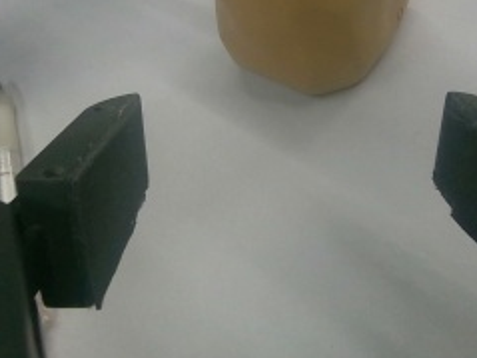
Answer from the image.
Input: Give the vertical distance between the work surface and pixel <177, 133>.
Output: 0.0 cm
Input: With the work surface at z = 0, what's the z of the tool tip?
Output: 4.7 cm
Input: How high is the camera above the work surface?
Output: 14.1 cm
